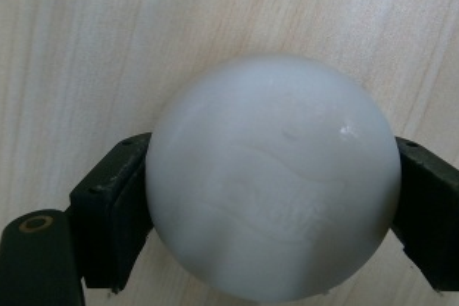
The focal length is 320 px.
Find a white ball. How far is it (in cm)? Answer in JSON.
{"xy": [274, 172], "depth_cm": 7.0}
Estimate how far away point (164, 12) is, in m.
0.108
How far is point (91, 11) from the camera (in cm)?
10.8
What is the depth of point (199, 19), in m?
0.109
